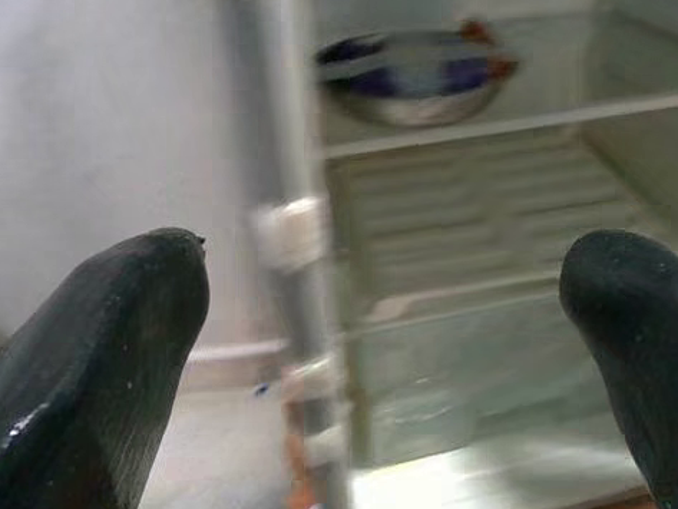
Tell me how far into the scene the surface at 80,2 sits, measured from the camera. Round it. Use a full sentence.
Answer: The distance between the lens and the surface at 80,2 is 61 cm.
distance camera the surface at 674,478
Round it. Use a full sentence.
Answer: The surface at 674,478 lies at roughly 7 cm from the camera.
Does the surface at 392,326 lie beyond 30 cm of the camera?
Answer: yes
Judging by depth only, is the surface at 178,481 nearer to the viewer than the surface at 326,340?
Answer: no
